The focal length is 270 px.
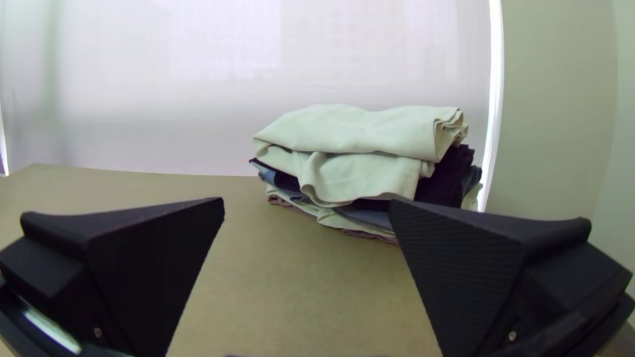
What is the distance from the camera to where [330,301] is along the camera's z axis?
9.85 inches

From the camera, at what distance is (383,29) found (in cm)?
53.1

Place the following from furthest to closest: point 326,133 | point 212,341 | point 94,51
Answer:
point 94,51
point 326,133
point 212,341

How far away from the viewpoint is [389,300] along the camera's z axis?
0.25 metres

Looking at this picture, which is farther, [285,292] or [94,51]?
[94,51]

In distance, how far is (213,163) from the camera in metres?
0.63

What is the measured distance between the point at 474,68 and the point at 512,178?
30.6 cm

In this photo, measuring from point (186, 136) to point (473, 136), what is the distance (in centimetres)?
74.7

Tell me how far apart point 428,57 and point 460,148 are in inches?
14.87

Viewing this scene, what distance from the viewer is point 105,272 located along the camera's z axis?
4.3 cm

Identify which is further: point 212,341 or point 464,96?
point 464,96

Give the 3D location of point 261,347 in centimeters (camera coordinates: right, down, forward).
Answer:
(-4.5, 14.7, 19.4)

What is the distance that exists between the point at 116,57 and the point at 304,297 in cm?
71.0

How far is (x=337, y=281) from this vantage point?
278 mm

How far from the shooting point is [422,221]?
0.08m

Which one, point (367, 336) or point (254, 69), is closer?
point (367, 336)

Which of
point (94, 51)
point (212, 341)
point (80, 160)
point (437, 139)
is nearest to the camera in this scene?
point (212, 341)

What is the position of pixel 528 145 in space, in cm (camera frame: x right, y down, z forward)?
(50.8, -5.5, 50.2)

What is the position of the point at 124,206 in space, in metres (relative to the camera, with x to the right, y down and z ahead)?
(-0.340, 0.064, 0.392)

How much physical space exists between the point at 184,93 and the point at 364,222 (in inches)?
19.87

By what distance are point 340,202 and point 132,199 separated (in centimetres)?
39.0

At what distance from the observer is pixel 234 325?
0.703 ft

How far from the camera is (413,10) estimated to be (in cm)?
51.3
